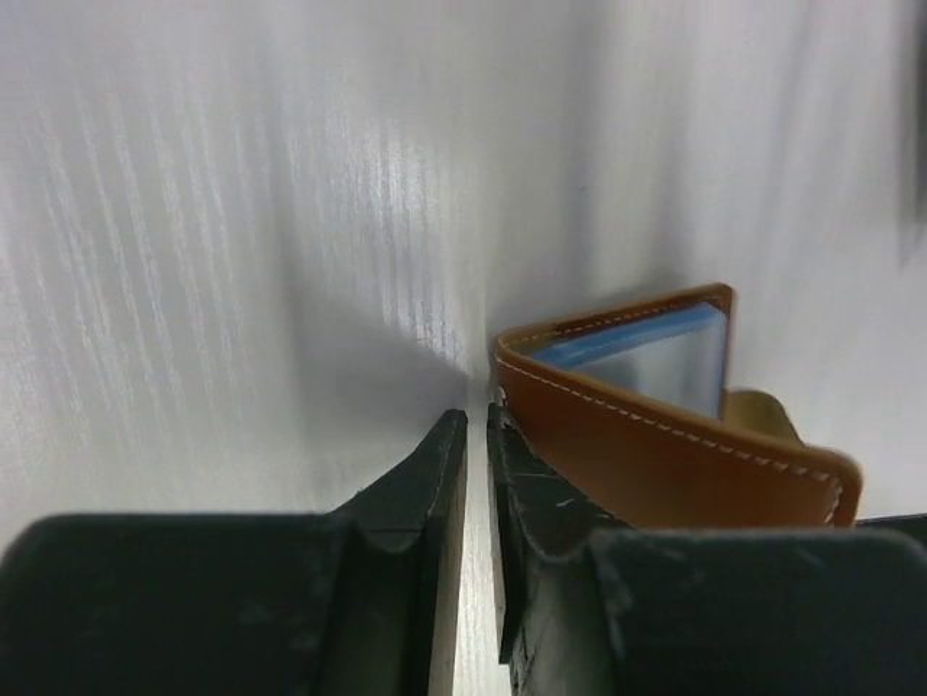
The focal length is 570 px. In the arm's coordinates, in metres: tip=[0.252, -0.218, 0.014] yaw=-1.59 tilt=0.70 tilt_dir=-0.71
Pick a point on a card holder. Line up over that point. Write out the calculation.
Card holder: pixel (661, 463)
Spot straight below the gripper: (469, 416)
Error right in the picture ≈ 0.014 m
Error up in the picture ≈ 0.011 m (measured parallel to the ground, though from here the point appears below the landing spot)
Picture right, in the arm's axes = (cos(yaw), sin(yaw)) = (cos(-1.59), sin(-1.59)) = (-0.019, -1.000)
Picture up, in the arm's axes = (-sin(yaw), cos(yaw)) = (1.000, -0.019)
Move = error right × picture right + error up × picture up = 0.014 × (-0.019, -1.000) + 0.011 × (1.000, -0.019) = (0.011, -0.014) m
Target = tip + move = (0.252, -0.218) + (0.011, -0.014) = (0.263, -0.232) m
Length of the move = √(0.011² + (-0.014)²) = 0.018 m
Lined up to begin with (within 0.02 m)? 0.018 < 0.02, so yes
